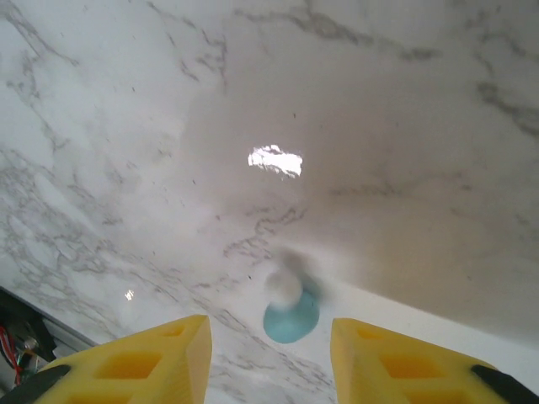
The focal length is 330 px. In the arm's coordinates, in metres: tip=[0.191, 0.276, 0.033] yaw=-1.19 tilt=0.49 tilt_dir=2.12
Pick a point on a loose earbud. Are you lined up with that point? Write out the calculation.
Loose earbud: pixel (290, 319)
Spot straight below the gripper: (303, 279)
Offset right in the picture ~ -0.001 m
Offset up in the picture ~ -0.013 m
Picture right, in the arm's axes = (cos(yaw), sin(yaw)) = (cos(-1.19), sin(-1.19)) = (0.372, -0.928)
Picture up, in the arm's axes = (-sin(yaw), cos(yaw)) = (0.928, 0.372)
Move = offset right * picture right + offset up * picture up = -0.001 * (0.372, -0.928) + (-0.013) * (0.928, 0.372) = (-0.012, -0.004) m
Goal = tip + move = (0.191, 0.276) + (-0.012, -0.004) = (0.179, 0.272) m
Length of the move = sqrt((-0.012)**2 + (-0.004)**2) = 0.013 m
Lined up (within 0.02 m)? 0.013 < 0.02, so yes
